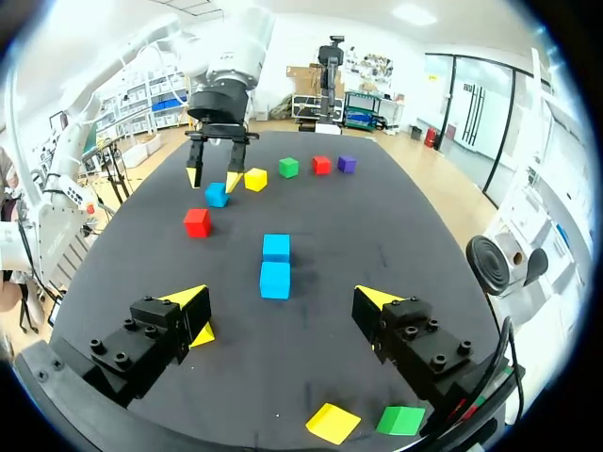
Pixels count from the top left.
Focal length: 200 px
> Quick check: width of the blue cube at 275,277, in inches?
1.2 inches
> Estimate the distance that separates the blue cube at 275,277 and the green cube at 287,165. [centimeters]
25.5 centimeters
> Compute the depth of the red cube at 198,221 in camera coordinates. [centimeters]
25.3 centimeters
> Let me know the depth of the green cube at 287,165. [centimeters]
38.8 centimeters
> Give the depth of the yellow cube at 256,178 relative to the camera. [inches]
13.7 inches
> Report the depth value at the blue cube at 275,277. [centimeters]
19.5 centimeters
